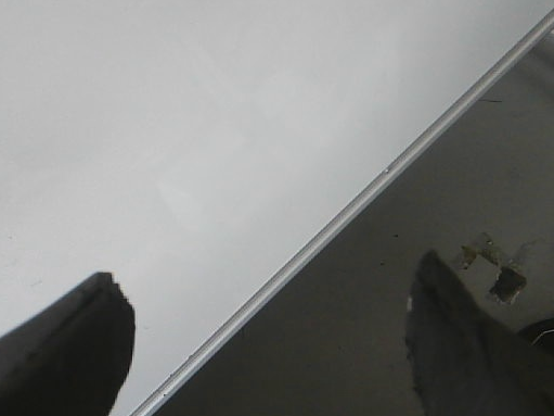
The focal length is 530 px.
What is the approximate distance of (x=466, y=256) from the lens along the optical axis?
1094mm

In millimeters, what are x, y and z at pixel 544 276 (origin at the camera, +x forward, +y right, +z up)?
(1059, 519, -132)

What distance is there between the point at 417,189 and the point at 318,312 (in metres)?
0.336

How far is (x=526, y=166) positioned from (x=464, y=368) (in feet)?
3.815

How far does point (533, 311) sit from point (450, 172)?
31.7 centimetres

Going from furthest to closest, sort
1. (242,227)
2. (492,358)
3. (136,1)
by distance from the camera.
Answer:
1. (242,227)
2. (136,1)
3. (492,358)

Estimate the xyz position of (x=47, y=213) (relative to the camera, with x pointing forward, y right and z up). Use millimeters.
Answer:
(347, -149, -3)

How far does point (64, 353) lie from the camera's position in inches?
3.31

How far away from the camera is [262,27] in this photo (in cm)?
36.0

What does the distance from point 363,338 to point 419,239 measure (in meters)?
0.233

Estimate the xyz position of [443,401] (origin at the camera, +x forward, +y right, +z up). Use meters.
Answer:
(0.098, 0.030, -0.035)

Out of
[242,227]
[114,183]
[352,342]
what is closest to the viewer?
[114,183]

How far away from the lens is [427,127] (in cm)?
49.2

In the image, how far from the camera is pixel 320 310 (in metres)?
1.095

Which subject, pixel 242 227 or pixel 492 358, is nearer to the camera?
pixel 492 358

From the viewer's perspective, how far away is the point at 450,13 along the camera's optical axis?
0.440 metres

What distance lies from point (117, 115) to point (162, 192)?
0.066 meters

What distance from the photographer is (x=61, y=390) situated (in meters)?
0.083

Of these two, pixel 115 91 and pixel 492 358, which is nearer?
pixel 492 358

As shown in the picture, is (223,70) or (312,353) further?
(312,353)

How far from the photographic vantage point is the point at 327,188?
460mm

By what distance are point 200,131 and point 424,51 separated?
20.4cm

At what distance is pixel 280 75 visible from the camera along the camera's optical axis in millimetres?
384
